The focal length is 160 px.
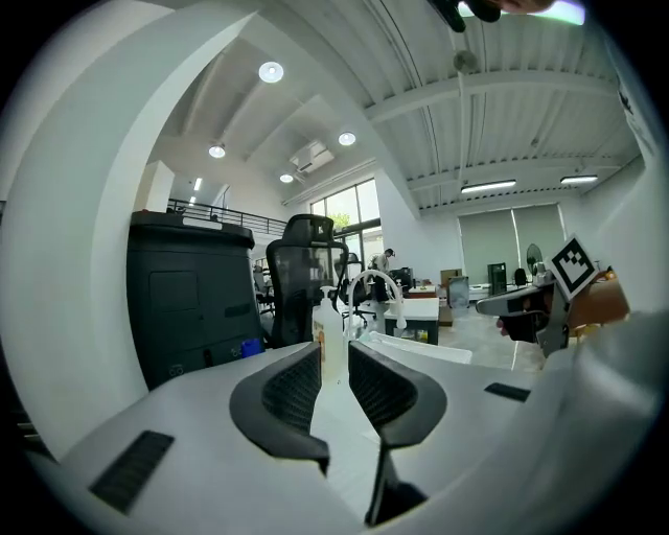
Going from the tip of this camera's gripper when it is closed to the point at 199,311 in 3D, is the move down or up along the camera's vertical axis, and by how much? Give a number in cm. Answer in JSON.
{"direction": "down", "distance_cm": 10.3}

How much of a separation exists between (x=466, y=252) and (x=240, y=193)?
8.410 meters

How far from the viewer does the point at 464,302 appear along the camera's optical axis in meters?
3.510

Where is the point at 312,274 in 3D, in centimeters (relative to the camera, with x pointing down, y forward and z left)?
(4.8, 92.3, 13.5)

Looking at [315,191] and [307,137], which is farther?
[315,191]

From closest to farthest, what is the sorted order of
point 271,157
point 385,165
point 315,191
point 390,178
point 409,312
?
1. point 409,312
2. point 385,165
3. point 390,178
4. point 271,157
5. point 315,191

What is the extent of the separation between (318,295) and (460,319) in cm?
352.8

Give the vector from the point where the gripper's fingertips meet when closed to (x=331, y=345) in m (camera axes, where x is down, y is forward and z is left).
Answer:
(0.203, 0.370, 0.018)

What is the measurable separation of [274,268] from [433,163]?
3221mm

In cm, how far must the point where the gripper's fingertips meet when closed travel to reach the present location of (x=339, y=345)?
43.7

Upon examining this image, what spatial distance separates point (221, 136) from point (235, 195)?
2385mm

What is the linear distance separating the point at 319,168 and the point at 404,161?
4.961 metres

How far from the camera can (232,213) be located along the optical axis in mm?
5386

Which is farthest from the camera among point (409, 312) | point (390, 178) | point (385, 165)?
point (390, 178)

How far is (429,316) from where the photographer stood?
103.0 centimetres

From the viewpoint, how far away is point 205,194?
4.885 meters

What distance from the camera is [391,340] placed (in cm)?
68.2

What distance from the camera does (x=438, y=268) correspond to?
432.6 centimetres

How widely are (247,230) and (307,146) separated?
6.016m

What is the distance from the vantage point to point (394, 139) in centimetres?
183.9

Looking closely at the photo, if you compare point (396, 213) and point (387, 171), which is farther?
point (396, 213)

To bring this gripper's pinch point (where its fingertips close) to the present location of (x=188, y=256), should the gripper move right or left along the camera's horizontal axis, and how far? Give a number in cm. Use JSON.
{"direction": "left", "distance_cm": 49.7}

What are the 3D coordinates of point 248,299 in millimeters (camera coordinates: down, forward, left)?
(141, 615, 367)

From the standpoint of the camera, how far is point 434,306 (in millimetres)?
1253

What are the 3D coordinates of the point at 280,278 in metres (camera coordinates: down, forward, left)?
(0.066, 0.815, 0.288)

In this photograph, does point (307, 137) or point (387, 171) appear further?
point (307, 137)

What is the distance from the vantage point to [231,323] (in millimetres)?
525
